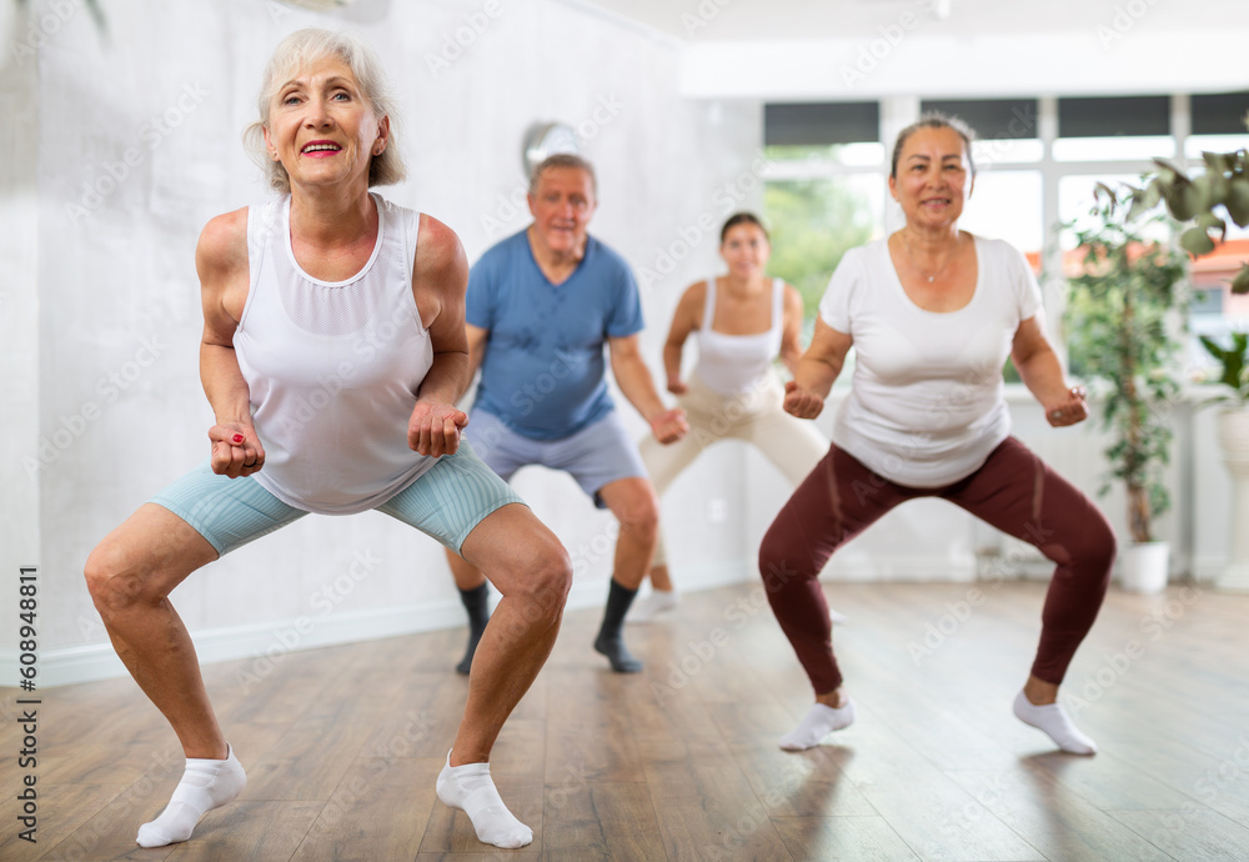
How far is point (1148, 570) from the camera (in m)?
4.969
